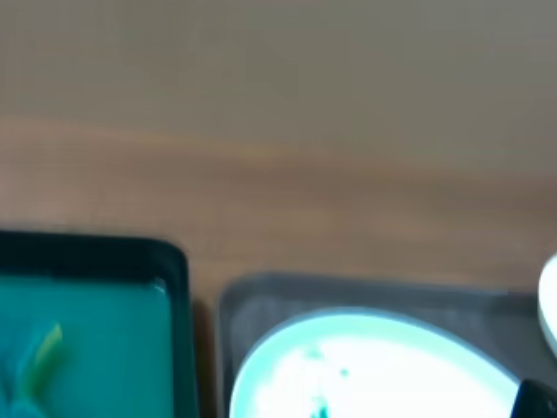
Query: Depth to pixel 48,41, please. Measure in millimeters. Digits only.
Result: 519
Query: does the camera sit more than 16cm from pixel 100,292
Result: Yes
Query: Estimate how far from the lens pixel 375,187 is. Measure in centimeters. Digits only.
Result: 57.4
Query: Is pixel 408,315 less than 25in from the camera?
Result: Yes
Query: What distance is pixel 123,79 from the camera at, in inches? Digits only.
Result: 21.7
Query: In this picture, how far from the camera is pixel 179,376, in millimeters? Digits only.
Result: 288
